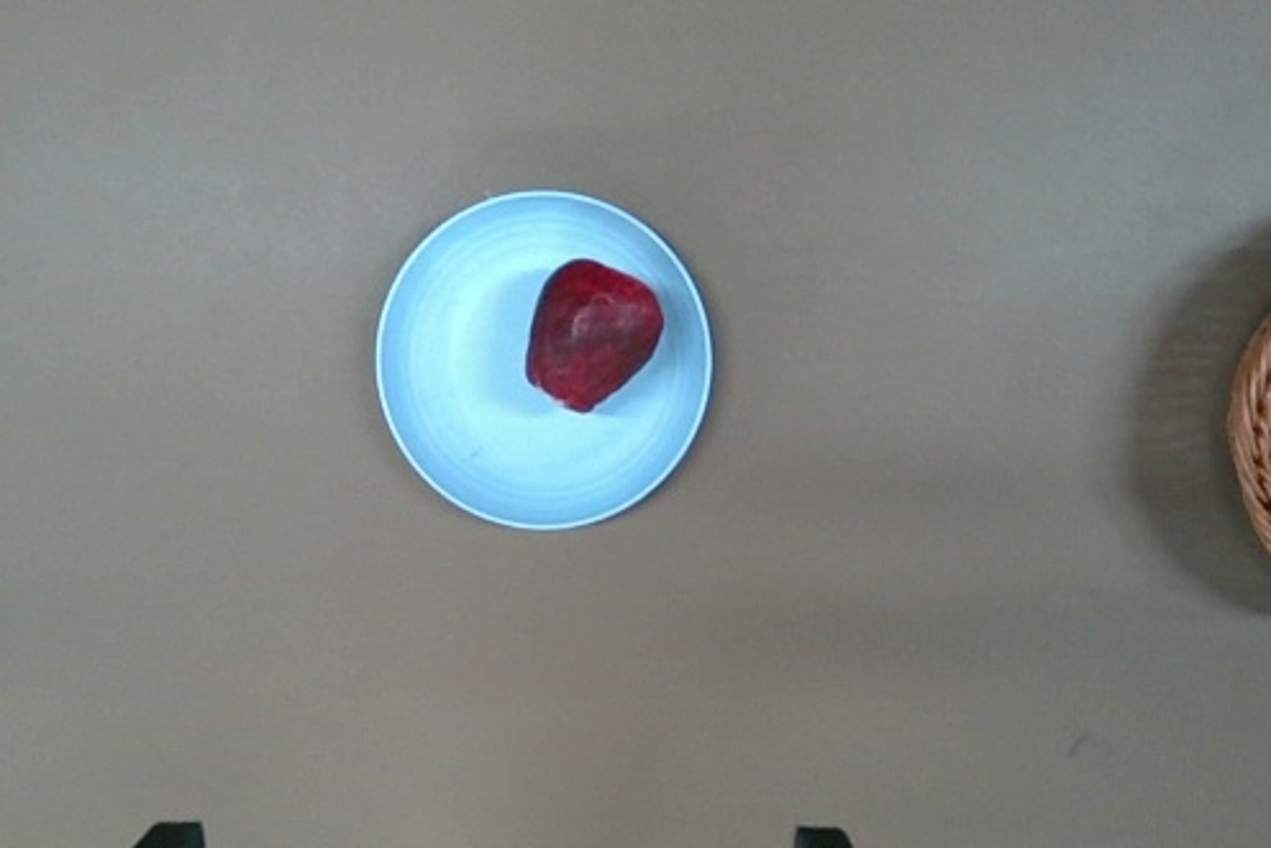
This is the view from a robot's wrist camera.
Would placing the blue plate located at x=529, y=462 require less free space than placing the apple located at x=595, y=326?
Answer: no
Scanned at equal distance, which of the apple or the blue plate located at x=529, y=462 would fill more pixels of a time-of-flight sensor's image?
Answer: the blue plate
